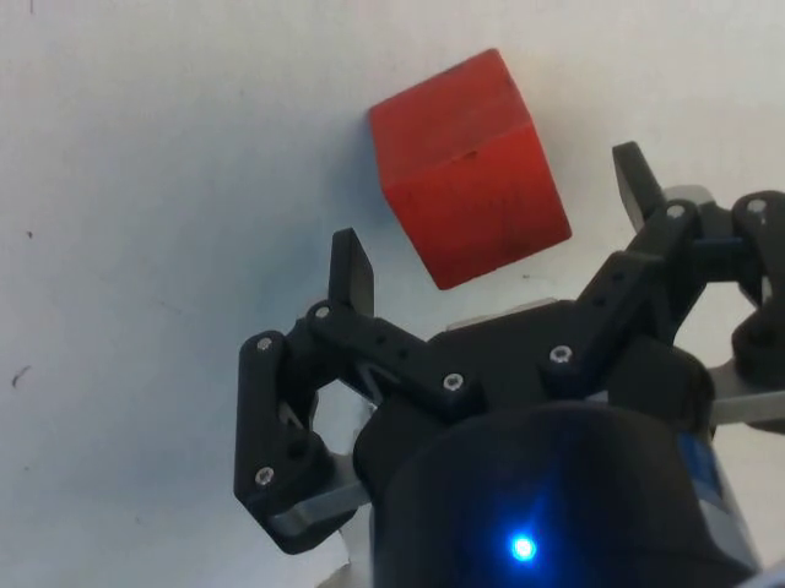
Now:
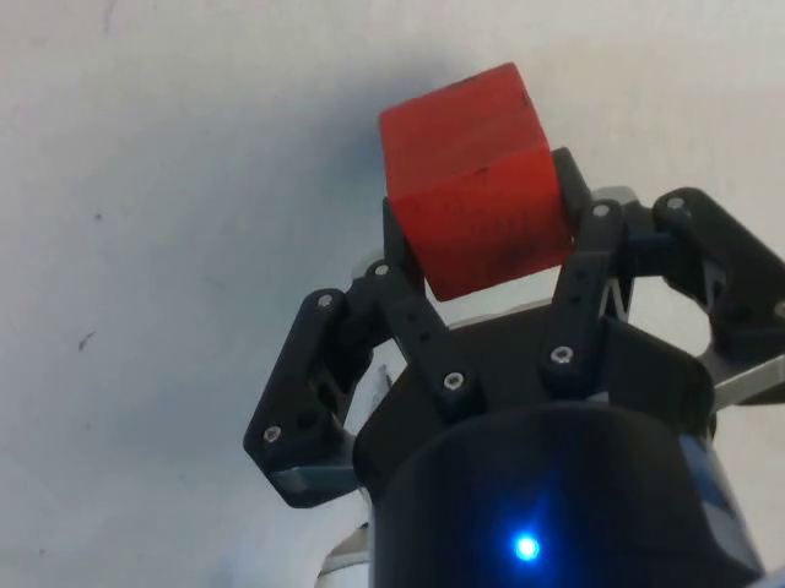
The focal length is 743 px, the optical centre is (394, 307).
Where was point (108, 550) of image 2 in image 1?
out of view
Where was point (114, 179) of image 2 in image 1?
[46, 190]
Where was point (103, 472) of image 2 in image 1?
[48, 515]
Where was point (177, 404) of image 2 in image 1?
[130, 442]
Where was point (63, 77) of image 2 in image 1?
out of view
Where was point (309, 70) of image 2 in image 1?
[282, 61]
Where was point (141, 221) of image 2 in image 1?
[81, 239]
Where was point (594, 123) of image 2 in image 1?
[614, 124]
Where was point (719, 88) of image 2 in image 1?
[757, 86]
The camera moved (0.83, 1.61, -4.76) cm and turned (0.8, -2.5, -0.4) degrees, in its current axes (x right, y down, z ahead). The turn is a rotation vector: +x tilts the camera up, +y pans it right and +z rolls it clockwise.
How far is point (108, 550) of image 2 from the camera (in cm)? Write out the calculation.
In image 1: out of view, so can't triangulate
Depth by eye ≈ 52.6 cm
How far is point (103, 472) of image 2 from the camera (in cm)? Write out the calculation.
In image 1: (48, 515)
Lens distortion: small
With the camera's turn undone = (48, 515) rotated by (-0.8, 2.5, 0.4) degrees = (84, 520)
Parallax in y = 520 − 472 = 48 px
Pixels from centre = 520 − 307 = 213 px
Depth = (focal length × move down − pixels from centre × move ahead) / parallax = (743 × 1.61 − 213 × (-4.76)) / 48 = (1196.23 − (-1013.88)) / 48 = 2210.11 / 48 = 46.0 cm
